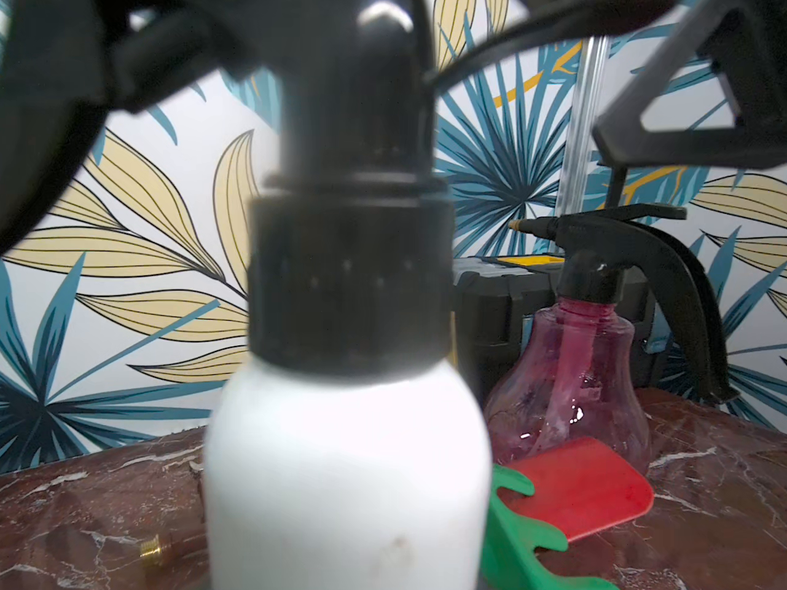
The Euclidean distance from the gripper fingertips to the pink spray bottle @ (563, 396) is 13.8 inches.
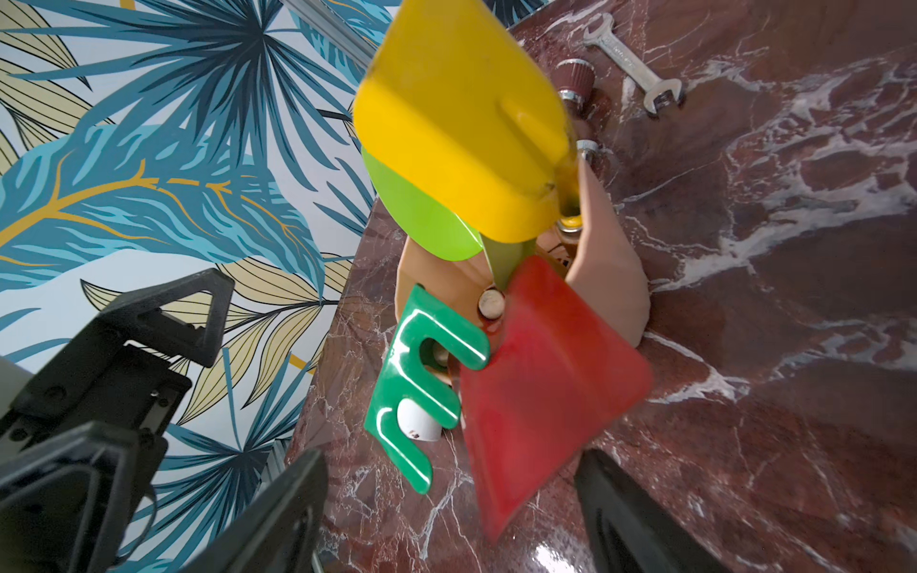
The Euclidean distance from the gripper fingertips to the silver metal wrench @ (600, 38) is 14.7 inches.
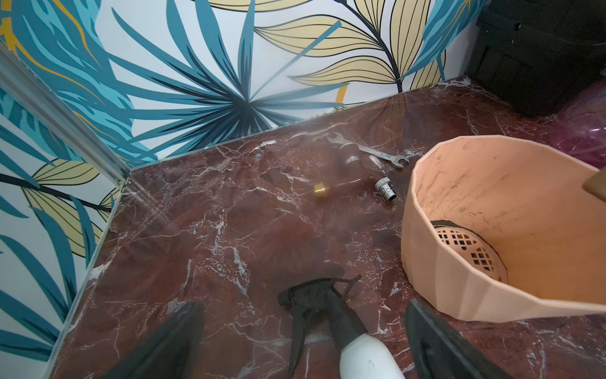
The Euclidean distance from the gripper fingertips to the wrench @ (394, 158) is 12.3 inches.
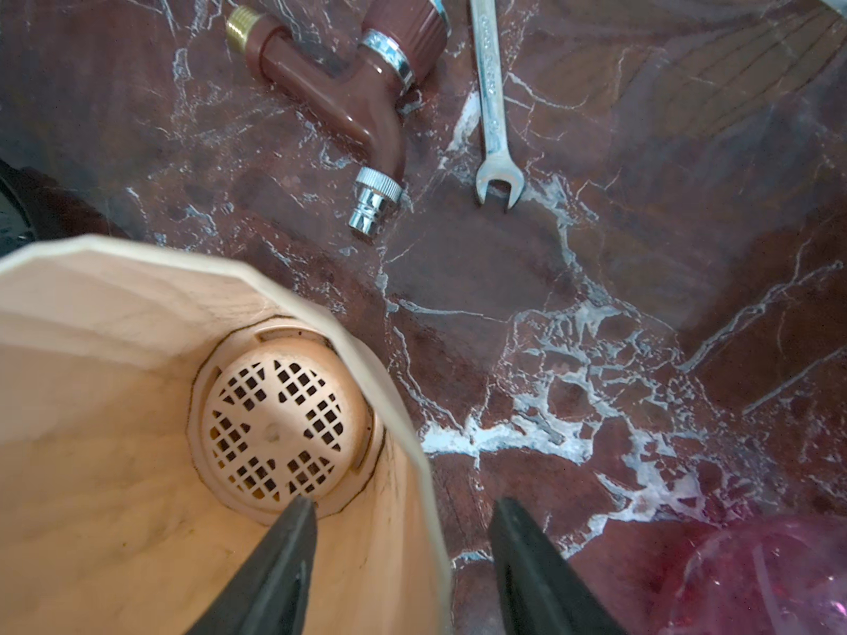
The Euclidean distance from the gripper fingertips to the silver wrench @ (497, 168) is 6.3 inches.
